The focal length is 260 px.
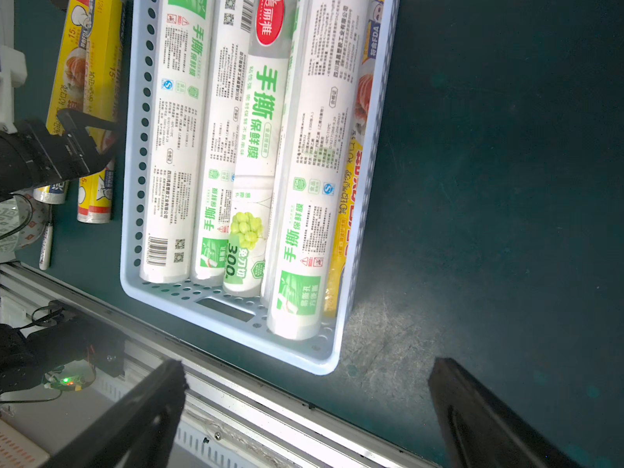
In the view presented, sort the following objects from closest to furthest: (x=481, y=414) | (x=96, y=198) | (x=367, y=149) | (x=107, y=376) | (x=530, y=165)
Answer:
(x=481, y=414), (x=367, y=149), (x=530, y=165), (x=96, y=198), (x=107, y=376)

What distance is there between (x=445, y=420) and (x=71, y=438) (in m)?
0.700

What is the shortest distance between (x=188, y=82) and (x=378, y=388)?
1.117ft

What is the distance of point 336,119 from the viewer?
0.633 feet

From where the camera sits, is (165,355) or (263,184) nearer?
(263,184)

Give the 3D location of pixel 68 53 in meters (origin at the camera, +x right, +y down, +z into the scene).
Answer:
(-0.354, -0.244, 0.359)

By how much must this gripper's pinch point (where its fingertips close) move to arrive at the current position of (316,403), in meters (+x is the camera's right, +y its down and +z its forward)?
(0.009, 0.131, 0.208)

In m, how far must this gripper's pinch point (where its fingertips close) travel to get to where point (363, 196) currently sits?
0.132

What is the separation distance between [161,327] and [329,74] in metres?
0.387

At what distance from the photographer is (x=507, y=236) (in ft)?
0.767

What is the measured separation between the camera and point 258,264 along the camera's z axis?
0.273m

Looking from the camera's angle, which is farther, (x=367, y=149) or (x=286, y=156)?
(x=286, y=156)

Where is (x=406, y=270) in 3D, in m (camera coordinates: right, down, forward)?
(0.092, 0.033, 0.263)

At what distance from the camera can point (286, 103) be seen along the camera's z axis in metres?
0.245

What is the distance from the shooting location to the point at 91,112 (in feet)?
1.172

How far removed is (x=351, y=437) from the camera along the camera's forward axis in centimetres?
29.1

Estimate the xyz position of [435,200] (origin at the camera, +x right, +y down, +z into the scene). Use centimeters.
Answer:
(11.4, -3.0, 25.0)

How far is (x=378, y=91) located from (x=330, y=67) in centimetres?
3.8

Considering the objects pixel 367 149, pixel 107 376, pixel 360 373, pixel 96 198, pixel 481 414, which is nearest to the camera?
pixel 481 414

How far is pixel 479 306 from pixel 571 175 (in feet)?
0.396

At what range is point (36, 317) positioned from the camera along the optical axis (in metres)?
0.489

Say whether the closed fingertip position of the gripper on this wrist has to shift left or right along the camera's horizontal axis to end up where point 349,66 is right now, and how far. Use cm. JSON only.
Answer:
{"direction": "right", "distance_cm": 3.1}

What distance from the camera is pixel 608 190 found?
0.211 metres

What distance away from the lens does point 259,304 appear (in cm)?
28.3

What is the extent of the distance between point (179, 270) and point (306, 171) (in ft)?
0.575

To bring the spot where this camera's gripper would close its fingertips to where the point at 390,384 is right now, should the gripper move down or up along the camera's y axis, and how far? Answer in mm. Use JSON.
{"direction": "down", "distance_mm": 94}

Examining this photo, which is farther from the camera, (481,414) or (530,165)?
(530,165)
